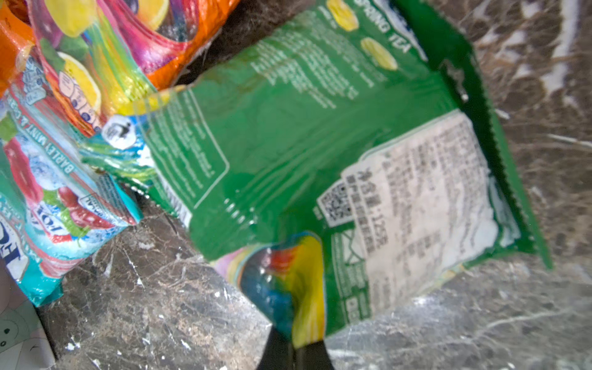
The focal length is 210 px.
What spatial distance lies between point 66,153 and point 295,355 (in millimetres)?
158

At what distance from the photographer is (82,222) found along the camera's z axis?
128 mm

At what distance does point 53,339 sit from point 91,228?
18.9 cm

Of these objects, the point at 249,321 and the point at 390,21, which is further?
the point at 249,321

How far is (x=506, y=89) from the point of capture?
3.68 inches

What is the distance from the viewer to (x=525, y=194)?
0.316 ft

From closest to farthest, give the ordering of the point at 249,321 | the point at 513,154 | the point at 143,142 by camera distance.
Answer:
the point at 143,142
the point at 513,154
the point at 249,321

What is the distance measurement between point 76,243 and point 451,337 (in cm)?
23.6

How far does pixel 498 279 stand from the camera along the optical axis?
0.104 m

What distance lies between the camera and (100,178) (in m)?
0.121

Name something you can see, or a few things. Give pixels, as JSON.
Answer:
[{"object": "green Spring Tea packet", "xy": [289, 128]}]

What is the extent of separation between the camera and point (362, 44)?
77 millimetres

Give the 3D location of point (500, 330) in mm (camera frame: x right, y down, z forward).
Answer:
(106, 71, 106)

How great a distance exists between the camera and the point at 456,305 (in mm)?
110

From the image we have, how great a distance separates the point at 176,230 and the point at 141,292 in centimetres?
6.7

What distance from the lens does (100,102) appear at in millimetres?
100

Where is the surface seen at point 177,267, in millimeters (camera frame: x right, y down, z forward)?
(-90, 60, 157)

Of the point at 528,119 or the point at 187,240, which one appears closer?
the point at 528,119
